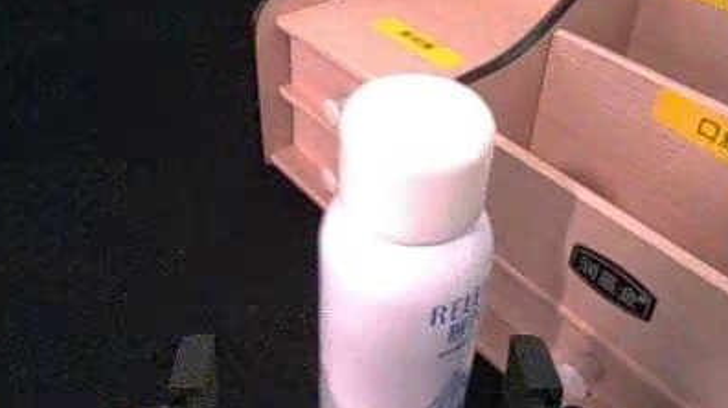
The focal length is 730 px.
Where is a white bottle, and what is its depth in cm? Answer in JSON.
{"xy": [403, 228], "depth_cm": 16.0}
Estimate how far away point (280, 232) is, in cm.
34.0
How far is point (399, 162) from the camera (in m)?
0.149
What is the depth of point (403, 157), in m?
0.149
